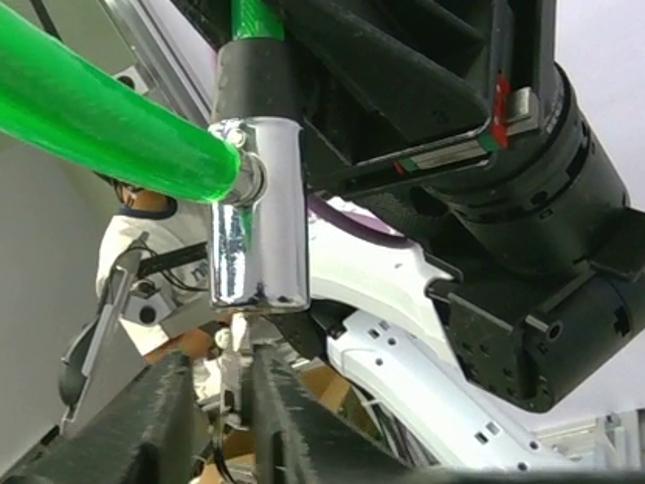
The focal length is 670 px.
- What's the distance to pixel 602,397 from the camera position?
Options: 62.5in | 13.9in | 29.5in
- 29.5in
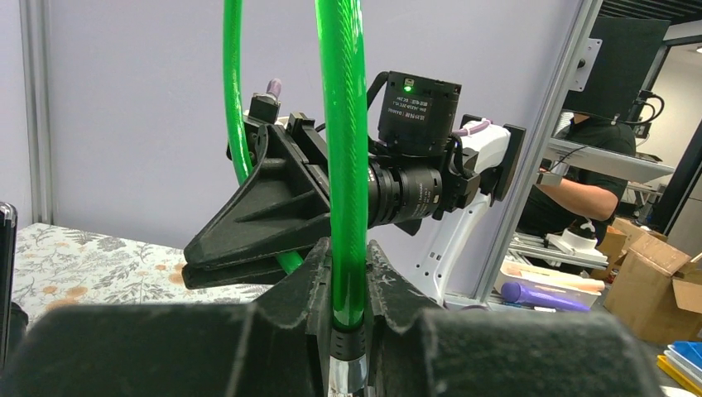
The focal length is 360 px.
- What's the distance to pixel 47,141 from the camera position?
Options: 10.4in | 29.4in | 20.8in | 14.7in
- 29.4in
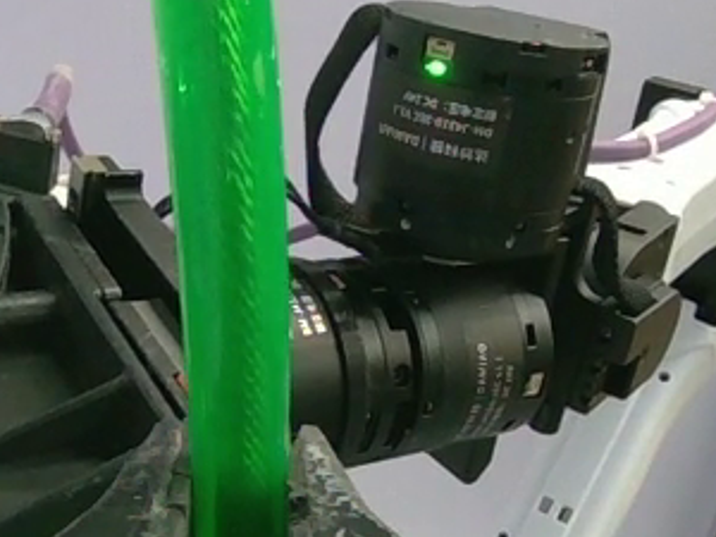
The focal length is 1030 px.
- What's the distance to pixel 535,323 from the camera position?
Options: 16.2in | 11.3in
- 11.3in
